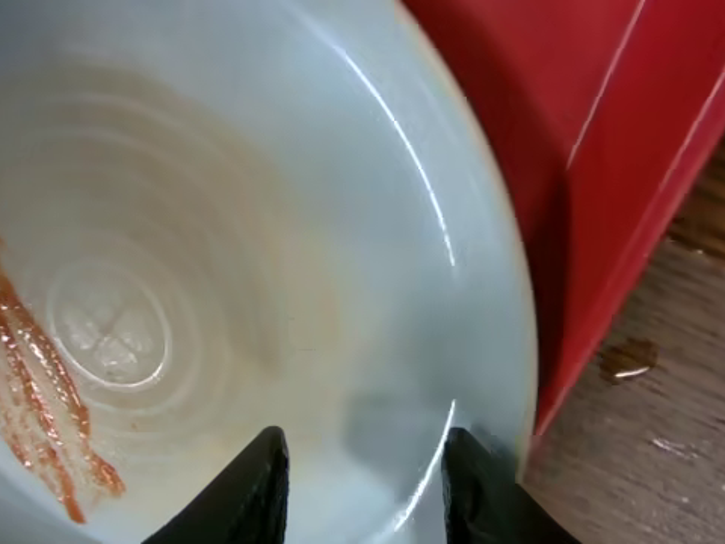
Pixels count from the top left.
Input: Do you need to move left to be aligned with the small drop seen at x=627, y=360?
Output: No.
Input: How far away from the viewer does the small drop seen at x=627, y=360 sit?
Output: 3.7 inches.
Input: In the picture from the camera on the wrist, what's the up/down difference between the small drop seen at x=627, y=360 and the gripper's direction line?
Output: Up 0.7 inches.
